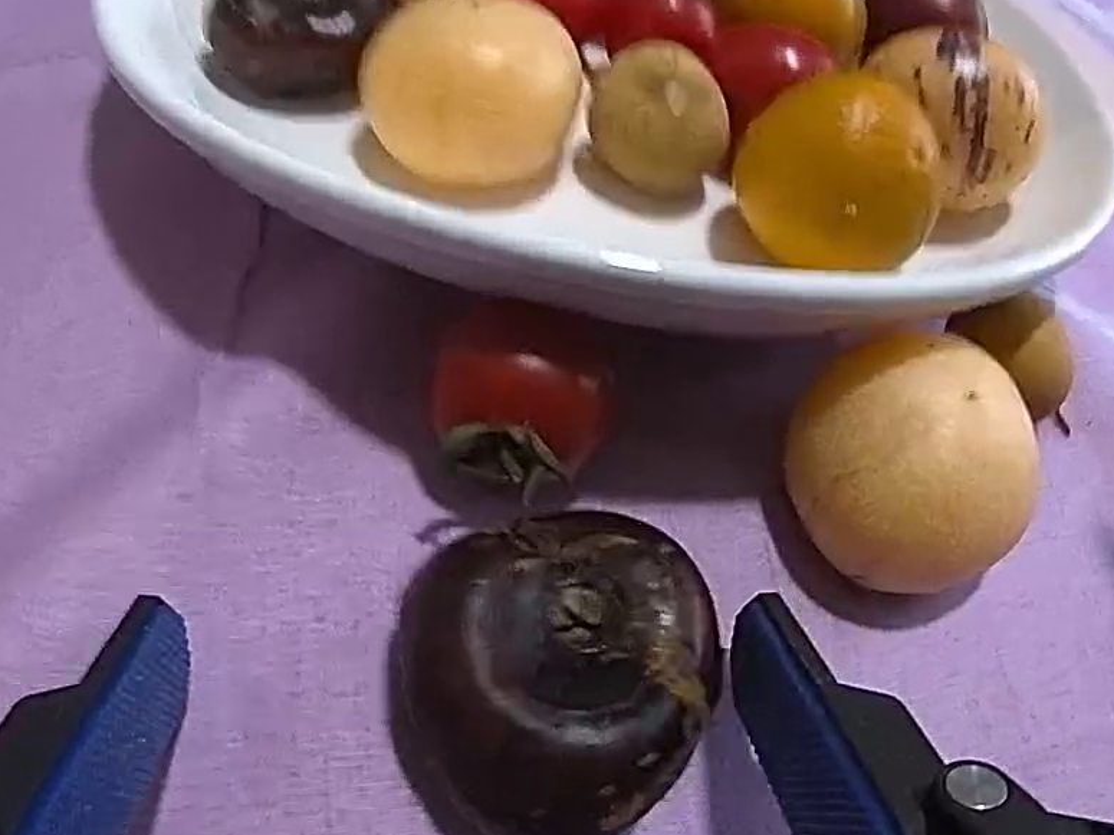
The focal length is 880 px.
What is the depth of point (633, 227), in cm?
16.4
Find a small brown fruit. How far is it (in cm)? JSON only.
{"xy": [1019, 347], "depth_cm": 14.4}
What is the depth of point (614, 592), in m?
0.105
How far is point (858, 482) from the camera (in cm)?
12.3
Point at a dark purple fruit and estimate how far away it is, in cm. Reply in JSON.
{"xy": [559, 677], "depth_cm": 9.8}
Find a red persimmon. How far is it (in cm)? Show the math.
Pixel: (519, 397)
Edges: (430, 380), (606, 416)
Apparent size = √((606 − 430)² + (416 − 380)²) = 180 px
True size ≈ 2.7 cm
Depth = focal length × true size / apparent size = 880 × 2.7 / 180 = 13.2 cm
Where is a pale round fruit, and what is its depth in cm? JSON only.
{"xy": [912, 462], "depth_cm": 11.9}
